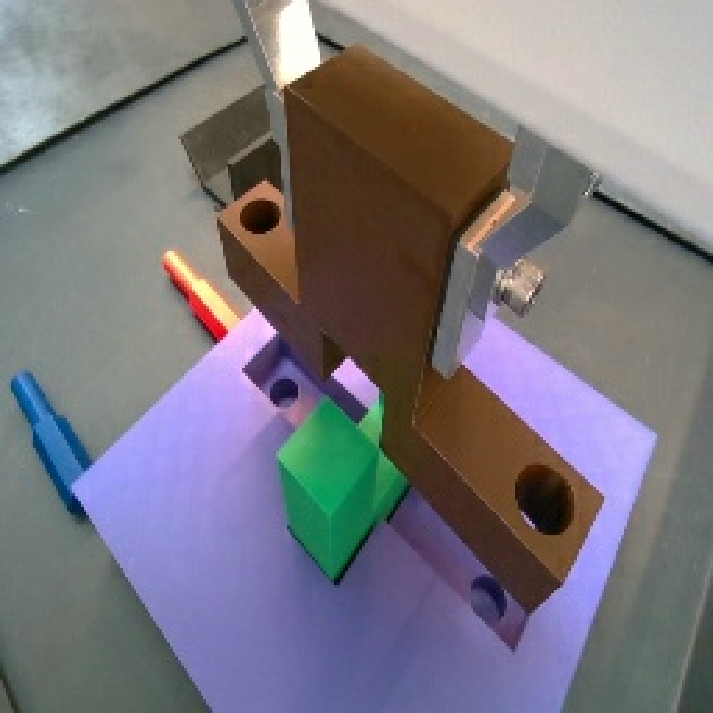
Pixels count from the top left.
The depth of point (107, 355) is 13 in.
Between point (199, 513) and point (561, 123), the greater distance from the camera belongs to point (199, 513).
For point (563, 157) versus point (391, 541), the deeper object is point (391, 541).
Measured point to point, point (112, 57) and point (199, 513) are 19 in apart.
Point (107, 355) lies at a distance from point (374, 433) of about 9 in.
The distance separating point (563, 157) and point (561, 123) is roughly 1 in.
